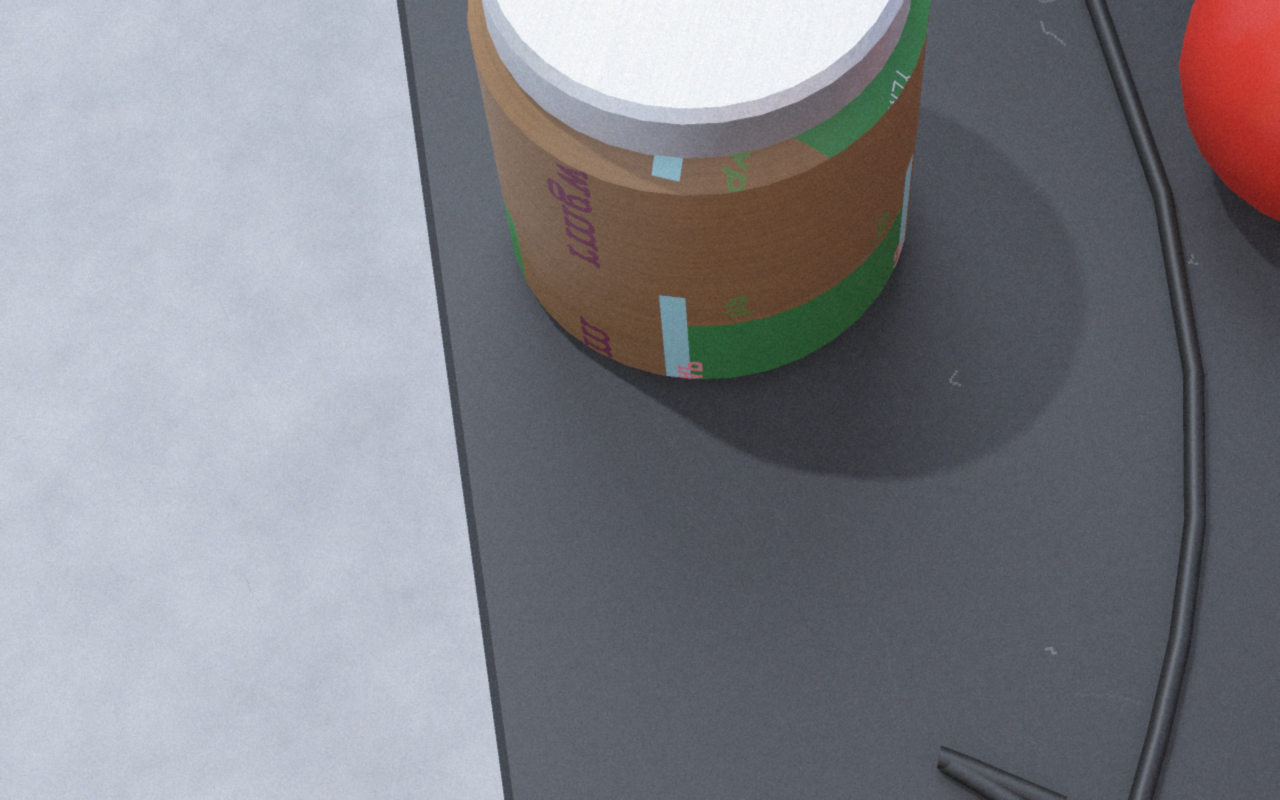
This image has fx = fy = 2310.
[INFO] lens-to-spot at pixel 1221,553 distance: 46.3 centimetres
[INFO] sensor-to-spot at pixel 164,702 distance: 130.0 centimetres
[INFO] straight-line distance the spot at pixel 494,102 to the spot at pixel 275,783: 90.7 centimetres
[INFO] farther target (the spot at pixel 494,102, the spot at pixel 176,693): The spot at pixel 176,693
[INFO] the spot at pixel 275,783 depth: 127.6 centimetres
[INFO] farther from lens, the spot at pixel 886,279 or the spot at pixel 673,48: The spot at pixel 886,279
